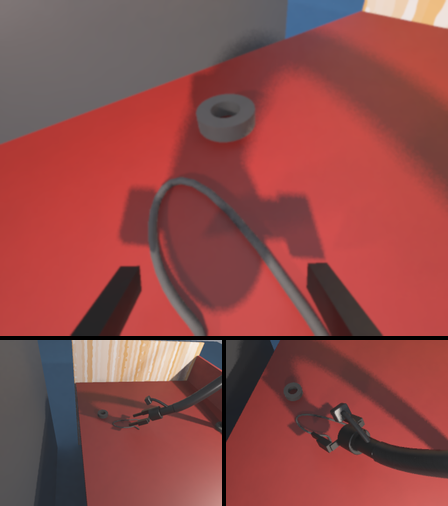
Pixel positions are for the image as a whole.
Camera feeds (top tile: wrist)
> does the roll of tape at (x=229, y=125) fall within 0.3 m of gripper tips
Yes
